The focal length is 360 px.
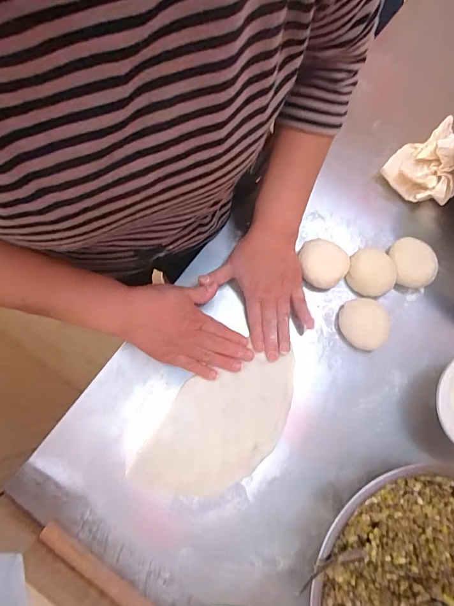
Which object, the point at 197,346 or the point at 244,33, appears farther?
the point at 197,346

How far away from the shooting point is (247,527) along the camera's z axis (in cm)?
42.6

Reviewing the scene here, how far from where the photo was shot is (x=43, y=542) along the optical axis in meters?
0.398

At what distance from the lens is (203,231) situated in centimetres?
45.7

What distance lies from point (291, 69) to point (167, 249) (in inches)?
9.39

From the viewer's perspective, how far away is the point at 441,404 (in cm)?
40.2

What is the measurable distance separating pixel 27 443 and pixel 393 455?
1.076 m

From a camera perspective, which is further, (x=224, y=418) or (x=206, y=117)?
(x=224, y=418)

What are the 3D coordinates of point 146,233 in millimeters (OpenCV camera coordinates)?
(-79, -68, 354)

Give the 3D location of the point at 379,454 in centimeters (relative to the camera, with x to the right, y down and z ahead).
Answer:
(18.6, 18.5, 44.1)

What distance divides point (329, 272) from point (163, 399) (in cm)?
27.1

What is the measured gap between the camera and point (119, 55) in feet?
0.659

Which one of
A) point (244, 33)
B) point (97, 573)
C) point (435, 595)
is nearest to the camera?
point (244, 33)

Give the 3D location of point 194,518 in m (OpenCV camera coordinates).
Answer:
(-0.038, 0.253, 0.423)

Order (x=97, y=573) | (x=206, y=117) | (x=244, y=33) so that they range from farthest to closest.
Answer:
(x=97, y=573) → (x=206, y=117) → (x=244, y=33)

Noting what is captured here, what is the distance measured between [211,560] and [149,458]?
0.435 ft

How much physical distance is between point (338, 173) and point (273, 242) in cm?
19.8

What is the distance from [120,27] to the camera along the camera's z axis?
0.192 m

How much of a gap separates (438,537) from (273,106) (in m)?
0.464

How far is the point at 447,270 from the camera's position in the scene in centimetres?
52.7

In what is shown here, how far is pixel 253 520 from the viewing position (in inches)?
16.86

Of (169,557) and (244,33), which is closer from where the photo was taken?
(244,33)

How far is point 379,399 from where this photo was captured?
1.531ft
